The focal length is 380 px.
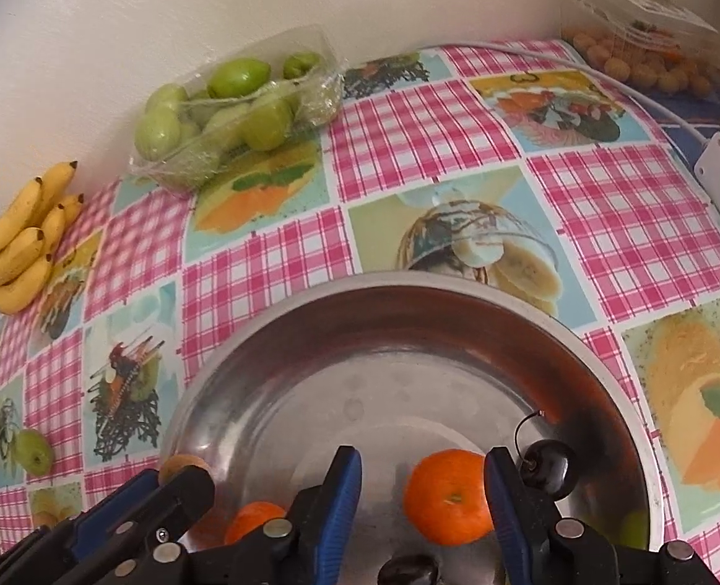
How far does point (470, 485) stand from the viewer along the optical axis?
12.3 cm

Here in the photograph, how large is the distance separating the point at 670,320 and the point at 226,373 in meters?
0.240

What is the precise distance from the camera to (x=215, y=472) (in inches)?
6.92

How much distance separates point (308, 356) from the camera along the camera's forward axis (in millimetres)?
192

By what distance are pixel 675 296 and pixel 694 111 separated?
239 mm

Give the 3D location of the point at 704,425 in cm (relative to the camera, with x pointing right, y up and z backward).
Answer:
(17.8, -6.2, -12.8)

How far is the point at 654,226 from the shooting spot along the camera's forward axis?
0.611ft

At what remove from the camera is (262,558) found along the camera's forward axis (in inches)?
2.48

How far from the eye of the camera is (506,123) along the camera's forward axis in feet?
0.821

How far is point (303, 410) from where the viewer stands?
18.8 centimetres

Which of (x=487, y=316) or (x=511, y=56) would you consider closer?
(x=487, y=316)

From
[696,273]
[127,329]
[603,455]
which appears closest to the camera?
[603,455]

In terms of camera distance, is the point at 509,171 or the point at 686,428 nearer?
the point at 686,428

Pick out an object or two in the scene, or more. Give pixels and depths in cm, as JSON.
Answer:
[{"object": "steel bowl", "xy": [264, 354], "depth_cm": 18.5}]

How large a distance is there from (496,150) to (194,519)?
0.268 m

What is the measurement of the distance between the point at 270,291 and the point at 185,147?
0.454 feet

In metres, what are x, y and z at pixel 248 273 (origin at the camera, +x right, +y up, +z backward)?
(-0.072, 0.014, -0.241)

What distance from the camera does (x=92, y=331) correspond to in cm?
26.9
